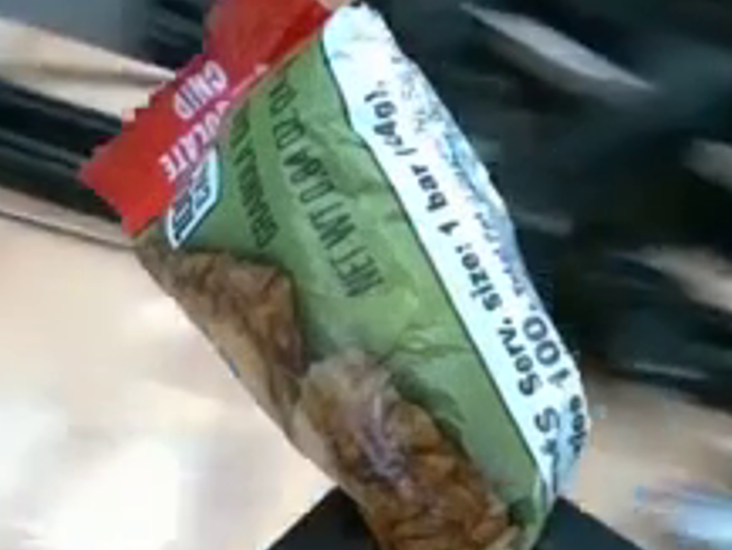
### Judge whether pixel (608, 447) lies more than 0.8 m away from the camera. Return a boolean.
false

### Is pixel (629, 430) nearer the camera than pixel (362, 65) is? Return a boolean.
false

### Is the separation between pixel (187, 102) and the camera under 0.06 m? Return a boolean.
false

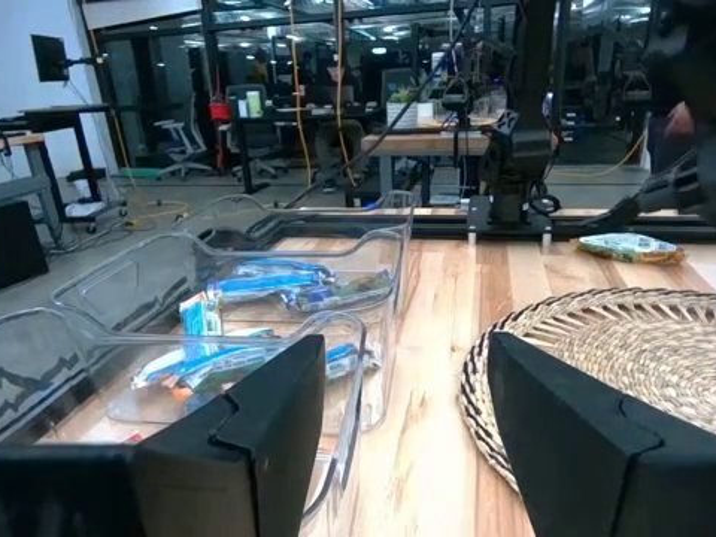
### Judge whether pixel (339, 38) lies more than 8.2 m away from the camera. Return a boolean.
false

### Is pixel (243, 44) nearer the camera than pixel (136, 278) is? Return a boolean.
false

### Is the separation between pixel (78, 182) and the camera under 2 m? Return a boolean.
false

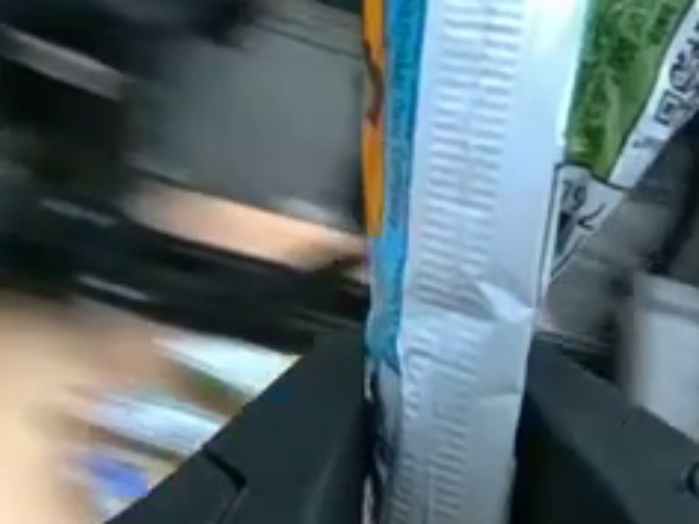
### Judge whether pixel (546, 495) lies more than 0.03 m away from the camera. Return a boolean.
true

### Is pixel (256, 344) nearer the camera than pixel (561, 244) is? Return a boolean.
false

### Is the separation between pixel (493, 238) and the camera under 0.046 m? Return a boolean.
false

